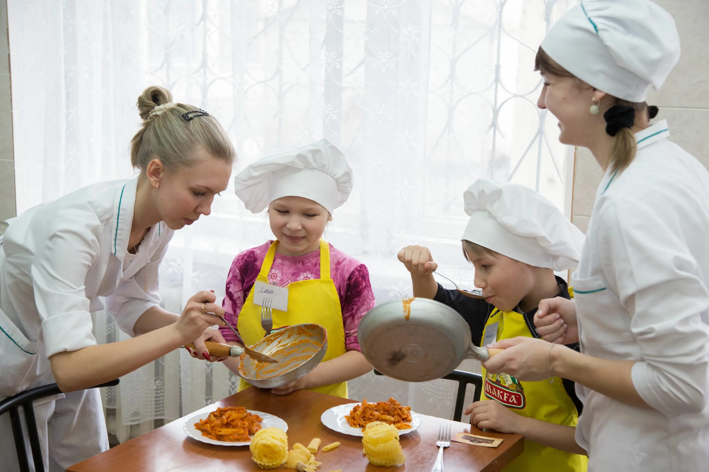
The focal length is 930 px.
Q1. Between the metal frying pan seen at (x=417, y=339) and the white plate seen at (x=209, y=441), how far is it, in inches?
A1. Roughly 19.7 in.

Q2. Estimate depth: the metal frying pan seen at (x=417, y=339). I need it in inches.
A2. 71.9 in, roughly.

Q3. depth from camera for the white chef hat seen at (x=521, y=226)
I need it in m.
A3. Depth: 2.145 m.

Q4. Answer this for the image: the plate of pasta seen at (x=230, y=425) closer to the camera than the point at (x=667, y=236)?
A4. Nope

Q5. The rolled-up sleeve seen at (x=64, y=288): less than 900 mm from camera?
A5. Nope

